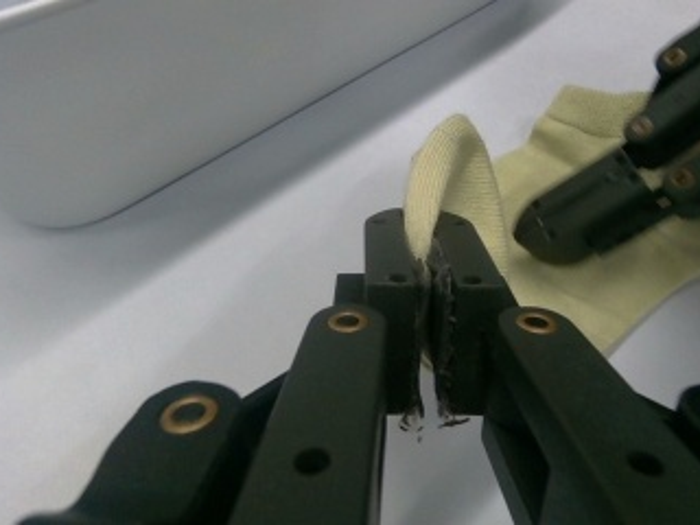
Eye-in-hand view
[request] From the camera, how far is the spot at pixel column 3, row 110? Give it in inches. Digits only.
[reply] 5.0
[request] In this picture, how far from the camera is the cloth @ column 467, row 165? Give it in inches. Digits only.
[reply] 4.8
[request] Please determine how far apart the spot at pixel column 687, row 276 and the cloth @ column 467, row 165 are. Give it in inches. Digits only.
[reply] 4.0
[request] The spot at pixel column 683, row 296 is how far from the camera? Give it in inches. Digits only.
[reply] 6.4
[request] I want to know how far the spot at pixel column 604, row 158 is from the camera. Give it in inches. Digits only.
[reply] 5.6
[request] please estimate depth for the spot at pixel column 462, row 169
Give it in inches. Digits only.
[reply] 4.8
